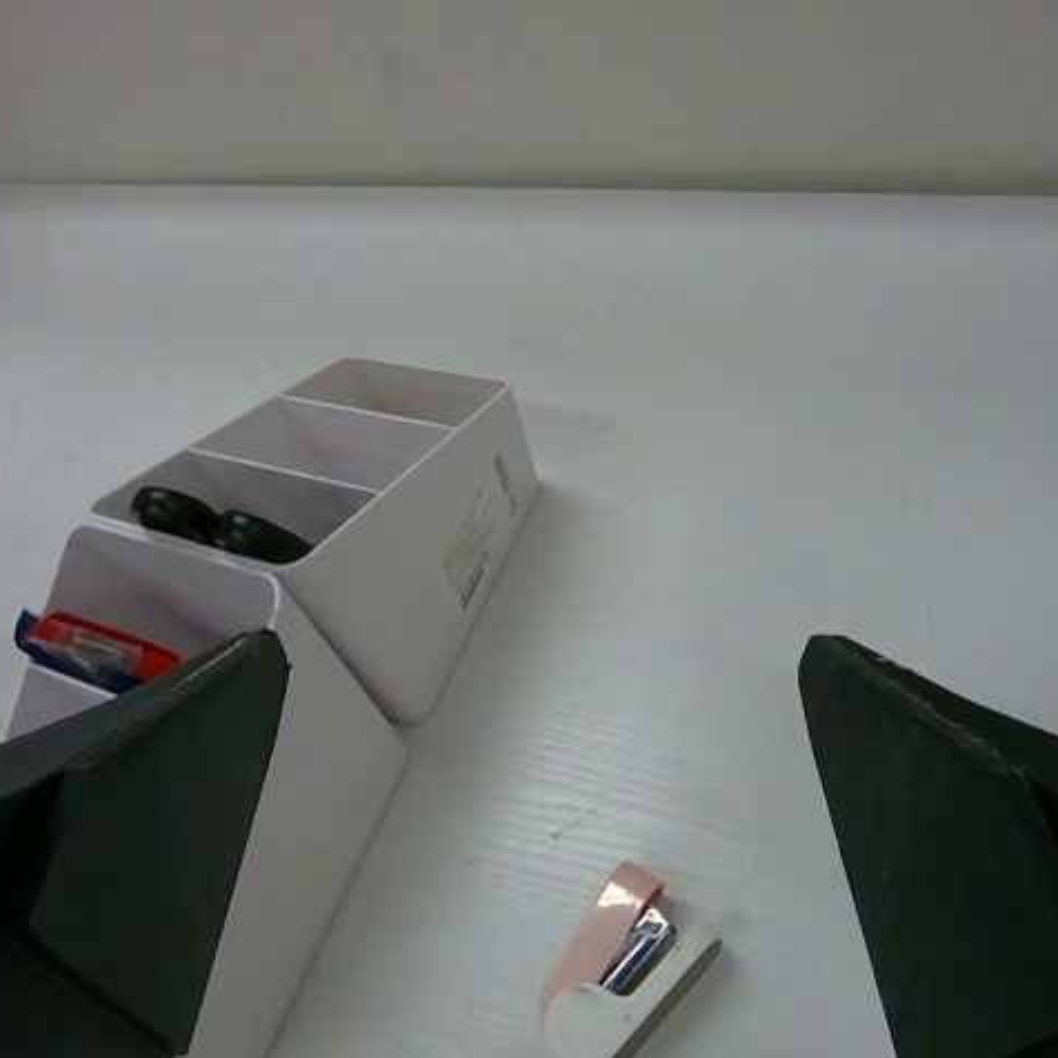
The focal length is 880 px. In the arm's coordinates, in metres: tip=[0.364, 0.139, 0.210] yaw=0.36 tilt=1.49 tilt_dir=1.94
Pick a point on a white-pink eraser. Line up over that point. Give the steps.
White-pink eraser: pixel (630, 956)
Where the gripper would land: (652, 912)
Error right in the image ≈ -0.008 m
Error up in the image ≈ -0.014 m
Image right, in the arm's axes = (cos(yaw), sin(yaw)) = (cos(0.36), sin(0.36)) = (0.936, 0.352)
Image up, in the arm's axes = (-sin(yaw), cos(yaw)) = (-0.352, 0.936)
Move = error right × image right + error up × image up = -0.008 × (0.936, 0.352) + (-0.014) × (-0.352, 0.936) = (-0.003, -0.016) m
Goal = tip + move = (0.364, 0.139) + (-0.003, -0.016) = (0.361, 0.123) m
Length of the move = √((-0.003)² + (-0.016)²) = 0.016 m
Already lined up (within 0.02 m)? 0.016 < 0.02, so yes
